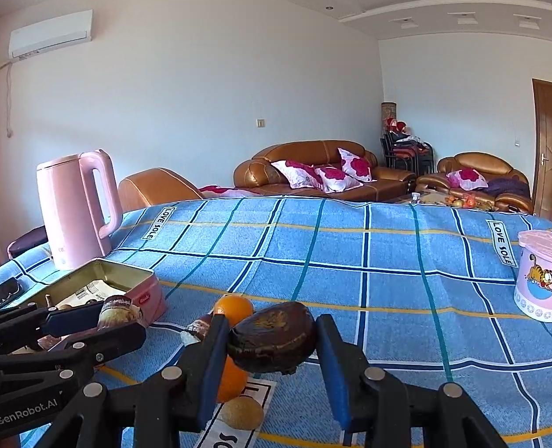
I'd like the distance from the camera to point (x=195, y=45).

Approximately 2167 mm.

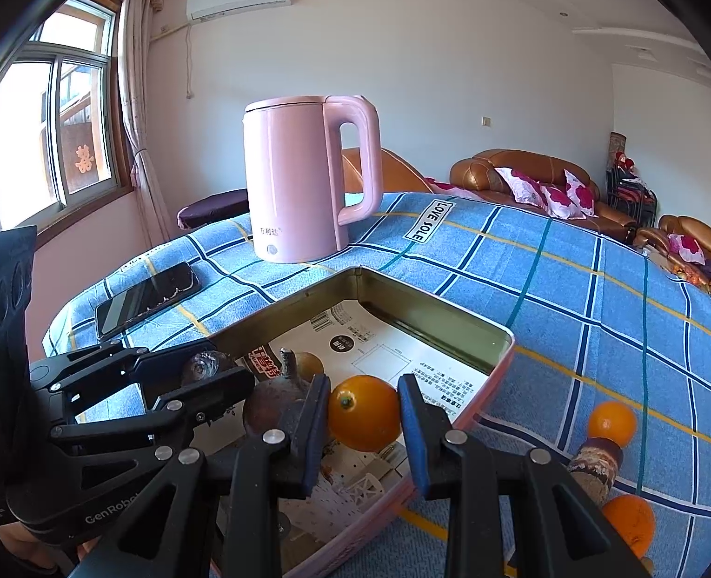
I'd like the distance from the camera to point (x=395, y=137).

Approximately 2101 mm.

